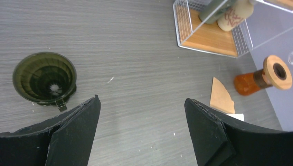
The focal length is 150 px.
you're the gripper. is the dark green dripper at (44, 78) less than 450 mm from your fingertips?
yes

